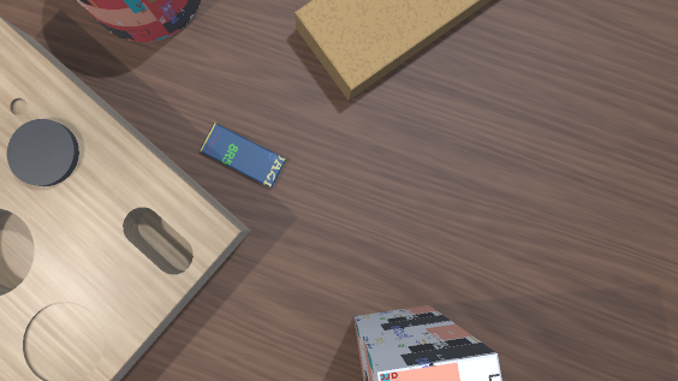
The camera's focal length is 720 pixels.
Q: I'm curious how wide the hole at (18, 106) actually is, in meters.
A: 0.01 m
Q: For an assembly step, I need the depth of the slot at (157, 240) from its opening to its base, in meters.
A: 0.03 m
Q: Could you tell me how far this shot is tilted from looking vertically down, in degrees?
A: 3 deg
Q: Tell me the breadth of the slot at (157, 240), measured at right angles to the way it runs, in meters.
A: 0.02 m
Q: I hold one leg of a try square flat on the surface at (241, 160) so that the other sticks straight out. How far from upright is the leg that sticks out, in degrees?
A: 0 deg
